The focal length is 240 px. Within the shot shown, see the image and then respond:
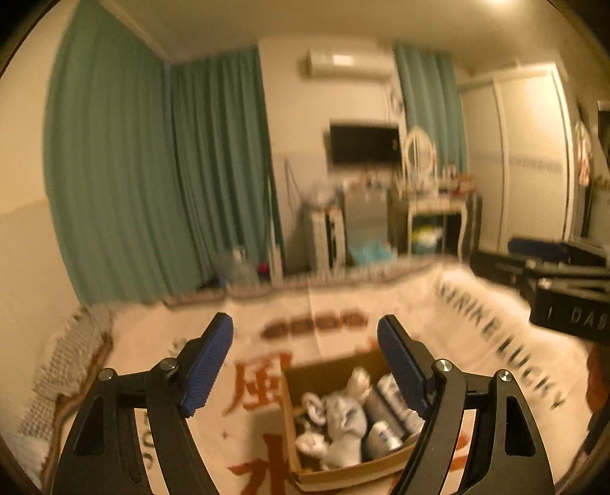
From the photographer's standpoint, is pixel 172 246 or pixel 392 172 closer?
pixel 172 246

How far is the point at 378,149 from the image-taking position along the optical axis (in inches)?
78.93

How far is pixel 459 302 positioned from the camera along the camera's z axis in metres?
0.45

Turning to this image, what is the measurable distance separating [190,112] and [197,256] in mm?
1435

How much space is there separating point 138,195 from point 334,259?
157.3 centimetres

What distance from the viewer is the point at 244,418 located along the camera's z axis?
1.089 feet

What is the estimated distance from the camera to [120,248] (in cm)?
100.9

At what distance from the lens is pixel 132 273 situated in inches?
43.16

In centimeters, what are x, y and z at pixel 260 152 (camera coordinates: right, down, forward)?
(-38.2, -96.8, 201.7)

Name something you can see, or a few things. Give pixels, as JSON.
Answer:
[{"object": "wardrobe", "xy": [534, 152]}]

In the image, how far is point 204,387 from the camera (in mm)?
75

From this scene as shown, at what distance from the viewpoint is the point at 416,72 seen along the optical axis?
170.4 cm

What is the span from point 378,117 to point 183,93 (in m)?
1.91

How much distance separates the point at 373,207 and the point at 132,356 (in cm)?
190.9

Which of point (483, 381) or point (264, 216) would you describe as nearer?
point (483, 381)

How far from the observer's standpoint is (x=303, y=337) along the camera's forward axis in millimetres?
503

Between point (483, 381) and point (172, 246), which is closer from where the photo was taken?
point (483, 381)

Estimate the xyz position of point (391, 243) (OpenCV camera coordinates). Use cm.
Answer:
(87.1, -12.2, 217.3)
